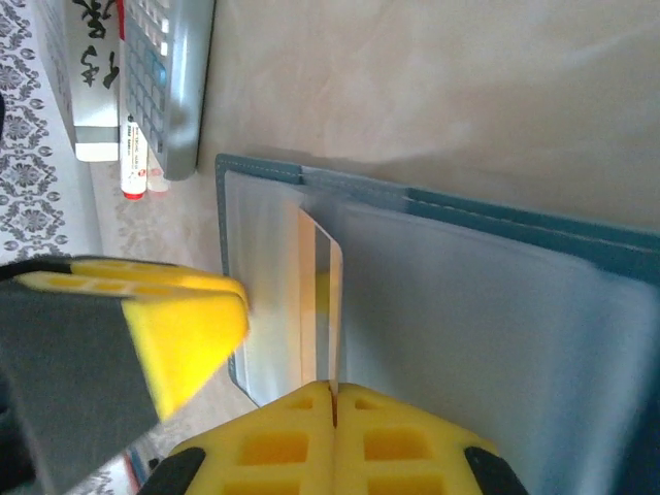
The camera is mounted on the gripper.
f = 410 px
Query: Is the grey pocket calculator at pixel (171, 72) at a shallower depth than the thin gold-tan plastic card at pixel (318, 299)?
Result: No
